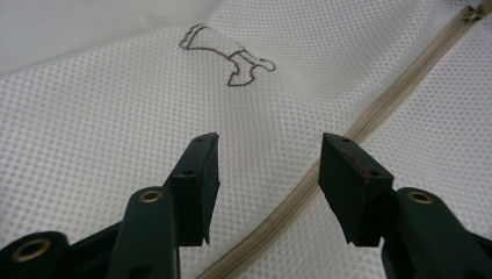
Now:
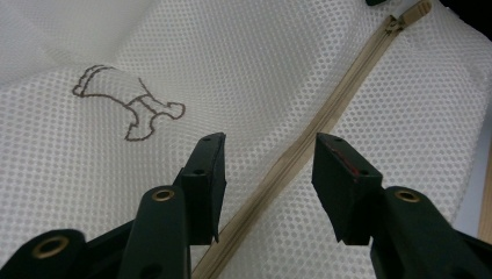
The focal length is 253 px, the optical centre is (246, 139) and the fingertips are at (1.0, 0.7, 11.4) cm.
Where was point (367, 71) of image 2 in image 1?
[445, 50]
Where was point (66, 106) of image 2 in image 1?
[175, 56]
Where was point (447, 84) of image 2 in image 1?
out of view
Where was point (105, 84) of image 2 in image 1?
[208, 39]
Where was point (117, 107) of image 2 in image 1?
[220, 58]
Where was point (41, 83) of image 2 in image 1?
[157, 35]
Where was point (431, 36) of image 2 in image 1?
out of view
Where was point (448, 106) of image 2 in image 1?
out of view
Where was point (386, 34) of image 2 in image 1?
[464, 22]
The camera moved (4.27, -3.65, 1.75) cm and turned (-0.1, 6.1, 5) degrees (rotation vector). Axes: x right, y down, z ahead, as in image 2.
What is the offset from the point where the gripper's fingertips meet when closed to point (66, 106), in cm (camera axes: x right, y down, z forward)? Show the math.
In image 1: (175, 56)
Lens distortion: small
Without the rotation = (175, 56) rotated by (0.1, -6.1, -5) degrees = (138, 60)
Disparity in x = 138 - 66 = 72 px
Pixels from centre = 138 - 246 = -108 px
Depth = (focal length * move right - pixels from centre * move ahead) / disparity = (253 * 4.27 - (-108) * 1.75) / 72 = (1080.31 - (-189)) / 72 = 1269.31 / 72 = 17.6 cm
Right of the camera = (x - centre x) * depth / focal length = (66 - 246) * 17.6 / 253 = -12.5 cm
Down from the camera = (y - centre y) * depth / focal length = (106 - 139) * 17.6 / 253 = -2.3 cm
Offset = (right, down, depth) - fingertips = (-12.5, -2.3, 17.6) - (1.0, 0.7, 11.4) = (-13.5, -3.0, 6.2) cm
Between the fingers? no
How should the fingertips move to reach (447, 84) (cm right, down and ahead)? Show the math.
In image 1: out of view, so can't triangulate
Estimated depth ≈ 16.9 cm
Right of the camera ≈ 13.6 cm
Down from the camera ≈ -3.8 cm
Offset = (right, down, depth) - fingertips = (13.6, -3.8, 16.9) - (1.0, 0.7, 11.4) = (12.6, -4.5, 5.5) cm
Between the fingers? no
